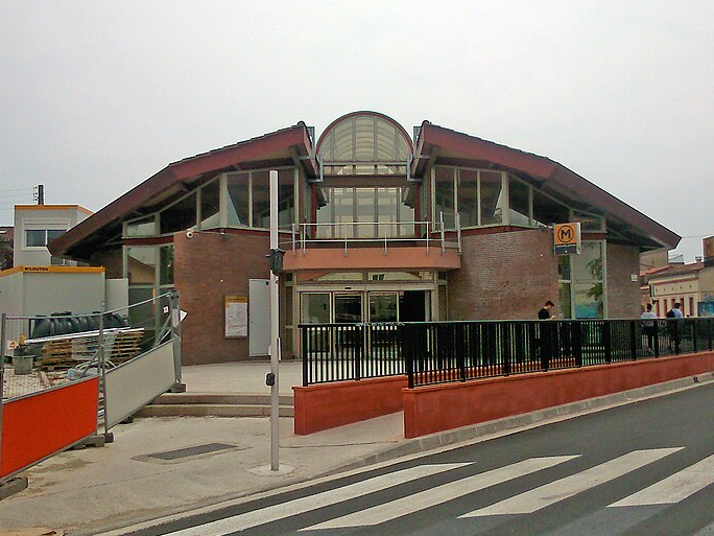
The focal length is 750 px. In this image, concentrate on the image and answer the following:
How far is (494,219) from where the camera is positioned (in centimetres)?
2400

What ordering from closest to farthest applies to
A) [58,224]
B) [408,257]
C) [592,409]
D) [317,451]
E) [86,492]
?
[86,492] < [317,451] < [592,409] < [408,257] < [58,224]

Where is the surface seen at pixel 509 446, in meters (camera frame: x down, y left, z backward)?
(2.42, -2.07, -10.16)

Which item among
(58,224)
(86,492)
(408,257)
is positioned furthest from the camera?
(58,224)

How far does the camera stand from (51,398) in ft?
30.4

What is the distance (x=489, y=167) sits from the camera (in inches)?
958

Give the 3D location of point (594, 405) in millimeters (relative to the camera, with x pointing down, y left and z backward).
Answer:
(2497, -4306, -13574)

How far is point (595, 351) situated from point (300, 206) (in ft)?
43.6

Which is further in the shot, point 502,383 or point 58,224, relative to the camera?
point 58,224

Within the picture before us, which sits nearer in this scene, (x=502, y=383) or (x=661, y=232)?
(x=502, y=383)

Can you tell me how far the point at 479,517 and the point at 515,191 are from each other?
18794 millimetres

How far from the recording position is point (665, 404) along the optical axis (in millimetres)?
13680

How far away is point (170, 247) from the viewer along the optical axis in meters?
25.3

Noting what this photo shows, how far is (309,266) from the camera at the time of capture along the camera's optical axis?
75.2 feet

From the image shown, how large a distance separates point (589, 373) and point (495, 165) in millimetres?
11574

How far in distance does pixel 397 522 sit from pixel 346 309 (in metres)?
17.1

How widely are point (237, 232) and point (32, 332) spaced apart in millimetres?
13526

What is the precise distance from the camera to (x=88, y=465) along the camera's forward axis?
9788 mm

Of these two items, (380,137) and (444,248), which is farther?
(380,137)

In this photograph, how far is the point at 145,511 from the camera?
24.6ft

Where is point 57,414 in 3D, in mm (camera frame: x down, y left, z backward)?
(1832, 3750, -9447)

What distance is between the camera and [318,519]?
6.92 meters

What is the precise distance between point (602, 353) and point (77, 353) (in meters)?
9.46
